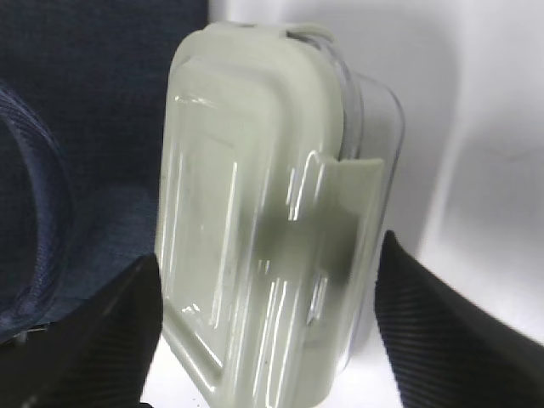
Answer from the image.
Euclidean distance to the box at (x=264, y=255) from fingertips:
0.9cm
